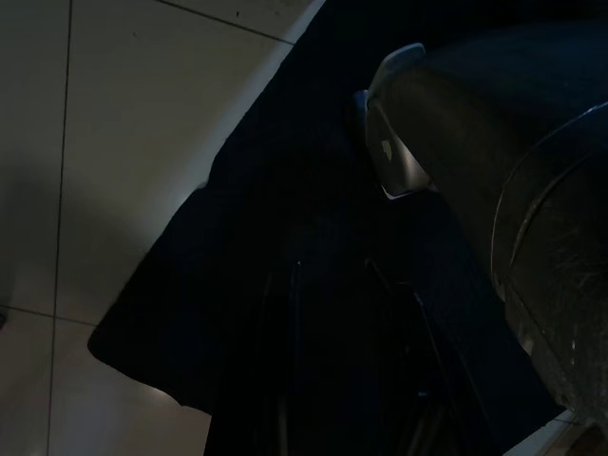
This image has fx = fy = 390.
Is the point at (79,387) more remote from the camera than the point at (257,83)?
Yep

Pick the farther one: the point at (308,62) or the point at (165,390).
The point at (165,390)

If you measured straight from the point at (79,387) to the point at (182,107) with a ruler, what would you get? A rough figure will do. Say it as you would aloud.
Sixty-two centimetres

